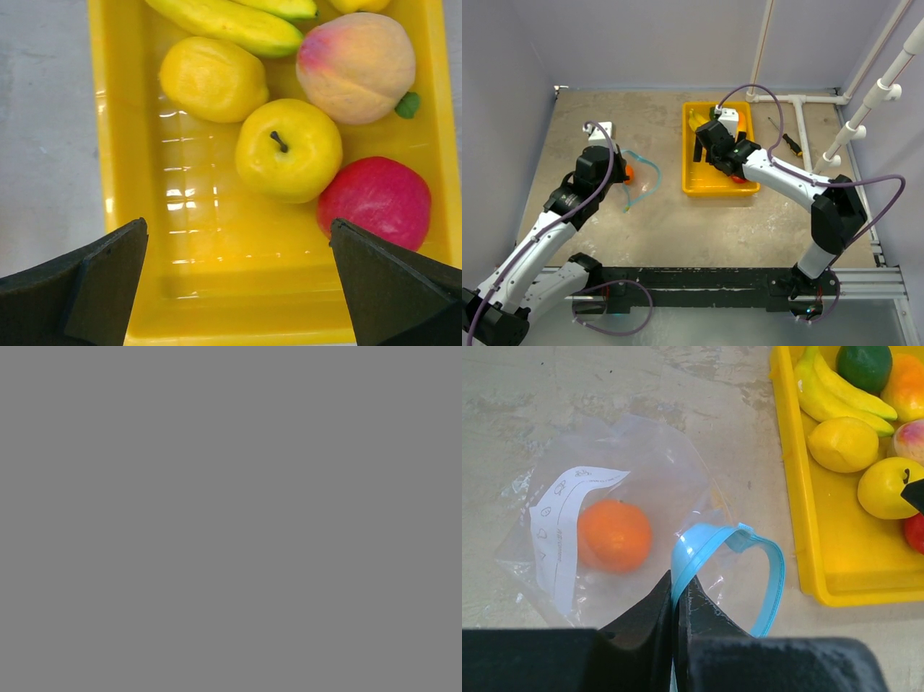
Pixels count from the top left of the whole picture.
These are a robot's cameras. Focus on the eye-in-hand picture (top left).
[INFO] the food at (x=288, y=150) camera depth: 211 mm.
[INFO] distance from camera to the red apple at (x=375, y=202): 191 mm.
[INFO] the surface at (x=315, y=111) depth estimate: 211 mm.
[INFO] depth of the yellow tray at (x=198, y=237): 281 mm.
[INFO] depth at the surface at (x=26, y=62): 305 mm.
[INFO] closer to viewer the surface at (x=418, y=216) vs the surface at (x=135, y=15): The surface at (x=418, y=216).
